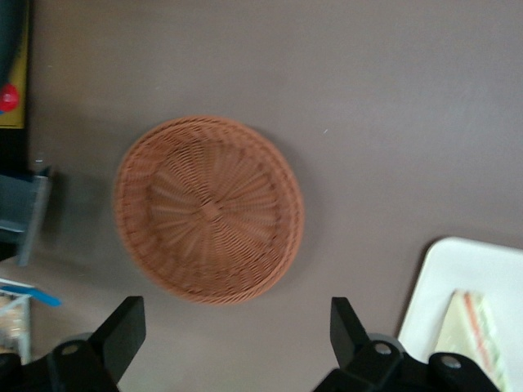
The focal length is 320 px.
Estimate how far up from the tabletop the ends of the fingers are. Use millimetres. 345
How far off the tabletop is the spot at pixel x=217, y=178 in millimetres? 16
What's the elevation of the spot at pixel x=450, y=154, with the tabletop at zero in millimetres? 0
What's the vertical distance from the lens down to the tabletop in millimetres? 488
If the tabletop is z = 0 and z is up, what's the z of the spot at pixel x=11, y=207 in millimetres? 63
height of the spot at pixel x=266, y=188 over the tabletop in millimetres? 16
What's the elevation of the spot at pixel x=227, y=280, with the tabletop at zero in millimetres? 30
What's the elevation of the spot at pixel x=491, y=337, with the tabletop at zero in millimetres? 0
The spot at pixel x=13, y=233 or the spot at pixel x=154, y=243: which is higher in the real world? spot at pixel x=13, y=233
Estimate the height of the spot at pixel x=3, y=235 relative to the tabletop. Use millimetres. 62
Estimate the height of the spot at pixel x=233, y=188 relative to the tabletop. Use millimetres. 16
